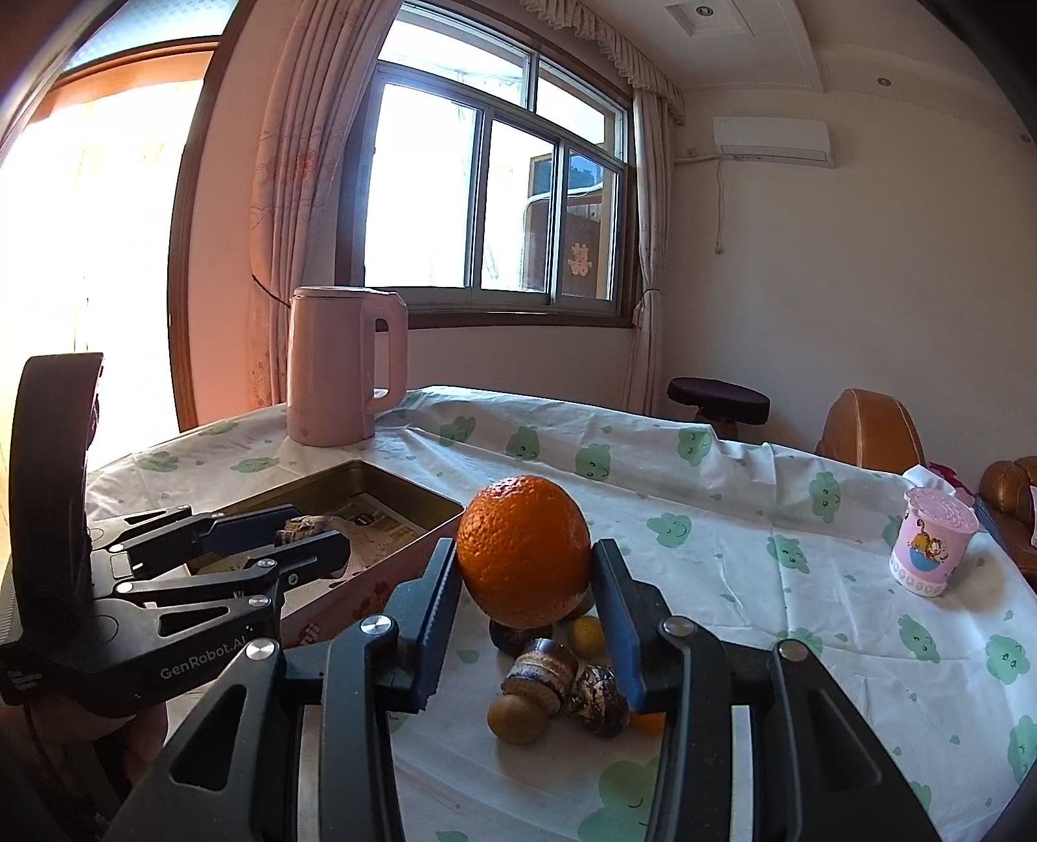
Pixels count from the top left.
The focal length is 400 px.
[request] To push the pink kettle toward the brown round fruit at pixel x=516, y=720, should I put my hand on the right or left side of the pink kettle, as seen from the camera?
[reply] Left.
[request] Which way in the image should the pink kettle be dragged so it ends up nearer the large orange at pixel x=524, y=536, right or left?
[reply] Right.
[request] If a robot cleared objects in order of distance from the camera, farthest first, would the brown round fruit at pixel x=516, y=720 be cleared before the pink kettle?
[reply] No.
